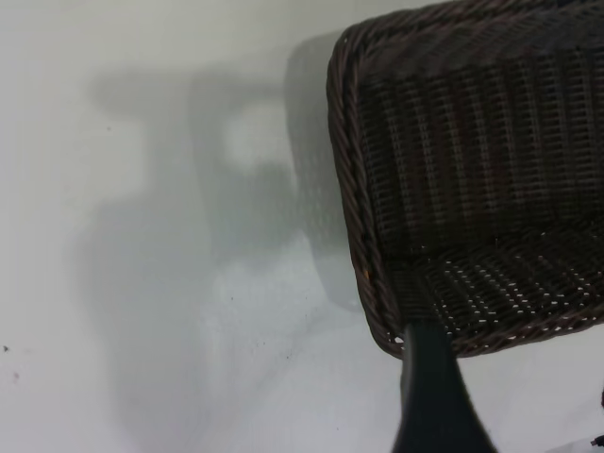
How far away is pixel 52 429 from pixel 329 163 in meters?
0.272

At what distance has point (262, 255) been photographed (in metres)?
0.422

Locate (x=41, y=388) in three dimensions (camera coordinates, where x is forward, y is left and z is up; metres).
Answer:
(0.404, 0.185, -0.107)

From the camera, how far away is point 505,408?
478 mm

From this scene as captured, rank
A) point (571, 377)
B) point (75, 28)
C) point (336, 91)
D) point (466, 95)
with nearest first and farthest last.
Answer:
point (336, 91), point (75, 28), point (466, 95), point (571, 377)

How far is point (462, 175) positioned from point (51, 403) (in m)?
0.335

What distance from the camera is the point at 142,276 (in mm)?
407

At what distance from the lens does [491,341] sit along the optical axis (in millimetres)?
353

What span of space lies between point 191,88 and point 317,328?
0.197m

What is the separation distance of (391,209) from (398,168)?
0.101 ft

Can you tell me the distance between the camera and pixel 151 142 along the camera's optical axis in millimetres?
397

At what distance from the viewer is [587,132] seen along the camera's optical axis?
1.438 feet

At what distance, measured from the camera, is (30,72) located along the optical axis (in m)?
0.376

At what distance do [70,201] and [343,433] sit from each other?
0.870ft

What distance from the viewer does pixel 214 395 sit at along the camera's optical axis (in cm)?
42.9

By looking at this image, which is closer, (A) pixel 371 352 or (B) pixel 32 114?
(B) pixel 32 114

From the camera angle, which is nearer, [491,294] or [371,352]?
[491,294]

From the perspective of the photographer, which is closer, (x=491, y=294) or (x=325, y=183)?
(x=491, y=294)

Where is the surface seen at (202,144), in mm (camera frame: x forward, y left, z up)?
(403, 74, 62)

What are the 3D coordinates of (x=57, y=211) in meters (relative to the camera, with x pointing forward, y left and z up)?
(0.391, 0.168, 0.014)

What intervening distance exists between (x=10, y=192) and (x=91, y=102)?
79 mm

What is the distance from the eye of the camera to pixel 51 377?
15.93 inches

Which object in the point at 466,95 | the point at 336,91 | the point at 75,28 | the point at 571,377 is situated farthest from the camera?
the point at 571,377
